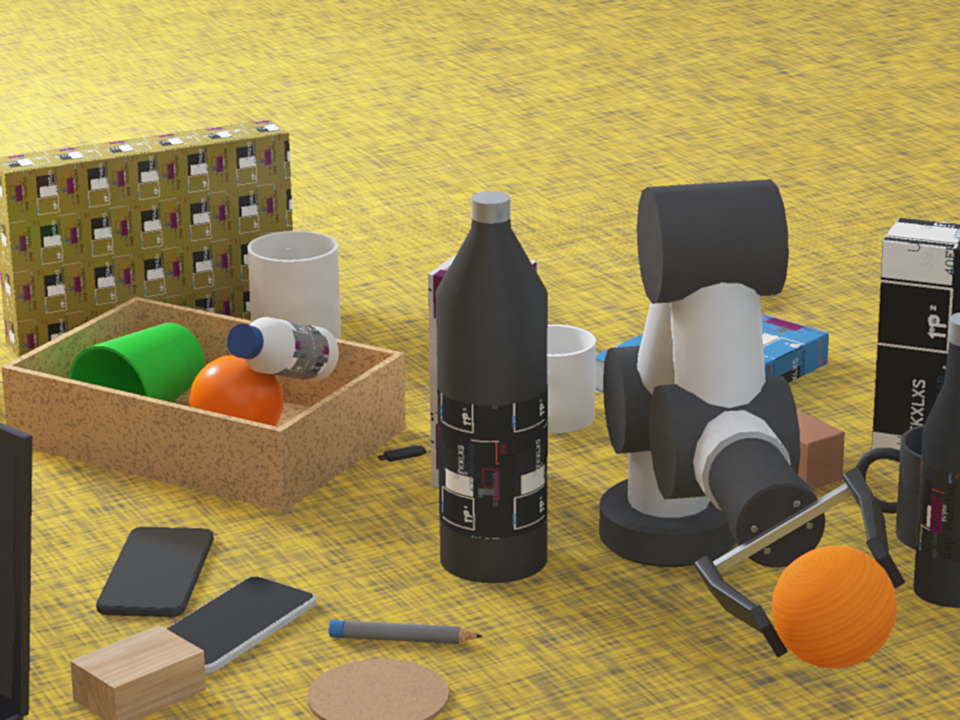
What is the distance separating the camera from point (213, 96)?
334.4 centimetres

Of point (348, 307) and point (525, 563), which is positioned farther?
point (348, 307)

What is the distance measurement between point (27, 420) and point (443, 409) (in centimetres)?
46.6

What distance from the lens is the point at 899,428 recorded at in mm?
2269

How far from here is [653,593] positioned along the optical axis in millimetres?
2034

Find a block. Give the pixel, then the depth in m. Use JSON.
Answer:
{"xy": [138, 675], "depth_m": 1.851}

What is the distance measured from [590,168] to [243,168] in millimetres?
634

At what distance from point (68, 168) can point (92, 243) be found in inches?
3.20

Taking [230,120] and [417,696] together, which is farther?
[230,120]

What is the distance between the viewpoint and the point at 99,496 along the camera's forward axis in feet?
7.25

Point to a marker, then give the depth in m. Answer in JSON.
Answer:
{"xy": [400, 632], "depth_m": 1.957}

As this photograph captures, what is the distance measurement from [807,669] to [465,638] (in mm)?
260

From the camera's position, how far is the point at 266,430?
7.078ft

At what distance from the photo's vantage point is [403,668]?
1916 millimetres

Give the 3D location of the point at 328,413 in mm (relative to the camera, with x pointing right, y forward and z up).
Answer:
(-131, 2213, -46)

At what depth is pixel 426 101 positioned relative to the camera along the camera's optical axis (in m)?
3.31

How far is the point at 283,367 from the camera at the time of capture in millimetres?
2243

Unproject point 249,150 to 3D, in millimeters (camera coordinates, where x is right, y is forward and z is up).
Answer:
(-228, 2527, 207)

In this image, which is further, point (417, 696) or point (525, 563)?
point (525, 563)
